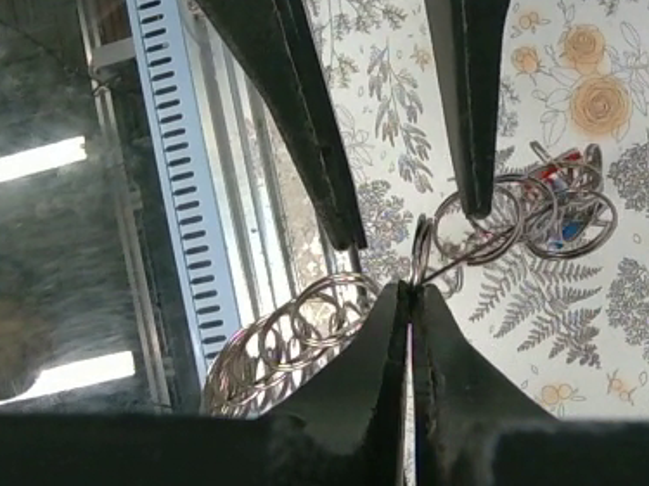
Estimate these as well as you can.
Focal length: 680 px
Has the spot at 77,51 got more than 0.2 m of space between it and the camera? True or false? True.
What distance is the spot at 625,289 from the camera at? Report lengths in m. 0.421 m.
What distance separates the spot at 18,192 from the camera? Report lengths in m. 0.549 m.
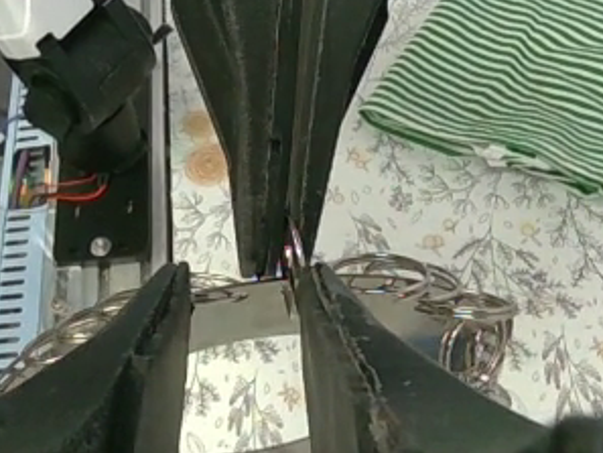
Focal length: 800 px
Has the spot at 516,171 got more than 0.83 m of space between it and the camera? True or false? False.
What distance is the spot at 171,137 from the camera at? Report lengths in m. 0.622 m.
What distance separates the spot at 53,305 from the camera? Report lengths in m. 0.548 m.
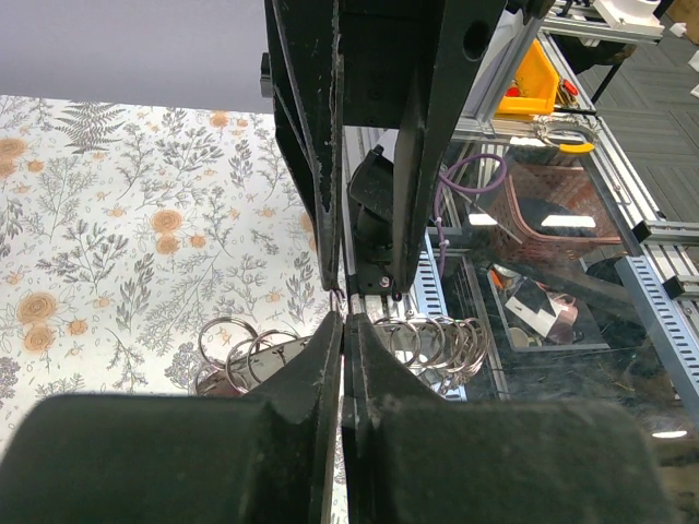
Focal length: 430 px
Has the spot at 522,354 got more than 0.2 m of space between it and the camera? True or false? True.
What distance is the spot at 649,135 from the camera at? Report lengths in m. 2.553 m.
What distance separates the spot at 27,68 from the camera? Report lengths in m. 0.678 m.
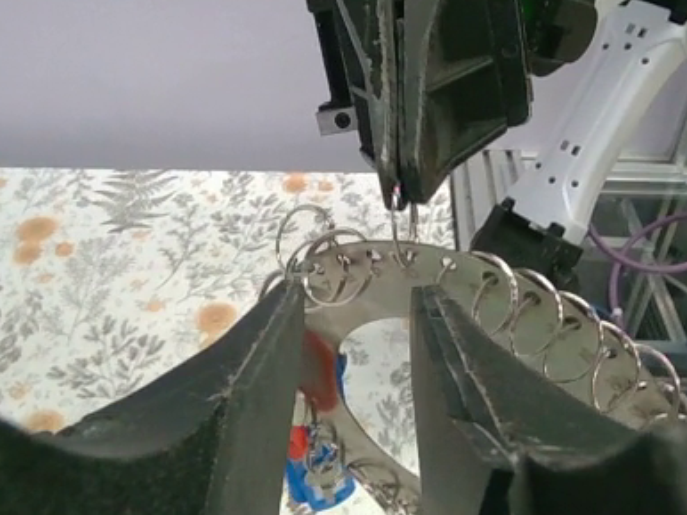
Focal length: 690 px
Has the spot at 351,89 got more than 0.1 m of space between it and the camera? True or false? True.
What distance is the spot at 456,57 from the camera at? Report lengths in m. 0.223 m.
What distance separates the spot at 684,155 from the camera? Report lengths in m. 0.856 m.
